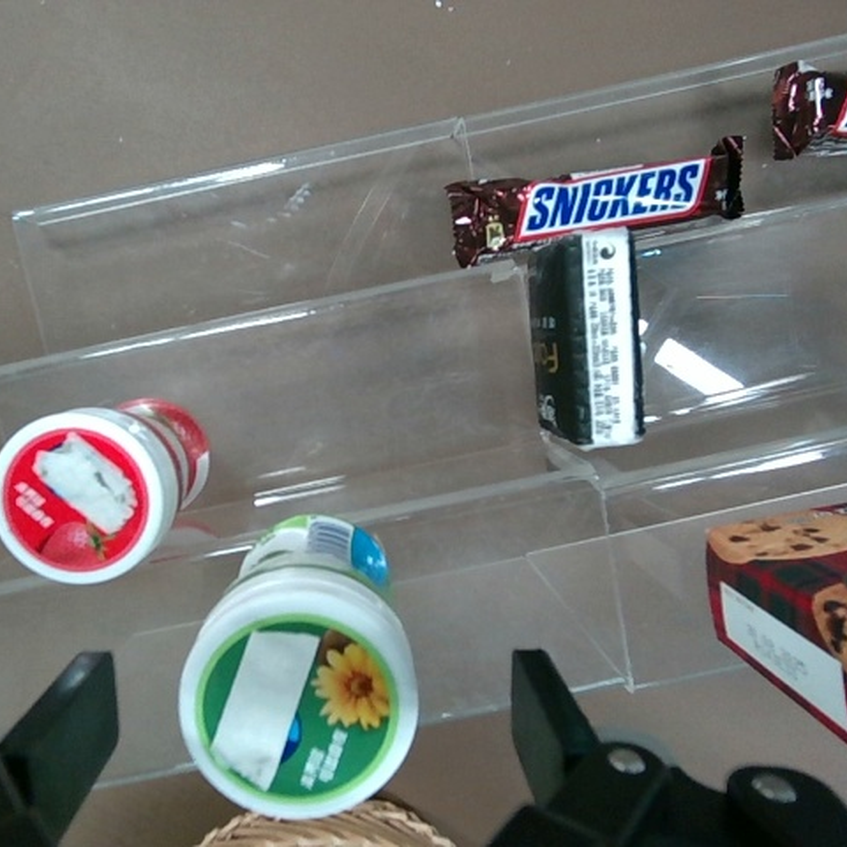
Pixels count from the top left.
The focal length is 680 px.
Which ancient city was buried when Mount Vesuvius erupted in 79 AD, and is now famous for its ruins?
Pompeii was buried by that eruption.
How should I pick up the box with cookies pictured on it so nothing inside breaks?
Hold its sides gently, without squeezing
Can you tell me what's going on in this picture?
A dark gripper faces a clear, tiered plastic rack holding a few packaged snacks and white-lidded containers, with part of a wicker item at the bottom.
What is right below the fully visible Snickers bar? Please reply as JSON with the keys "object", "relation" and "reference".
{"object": "black package with a white label", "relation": "below", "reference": "Snickers bar"}
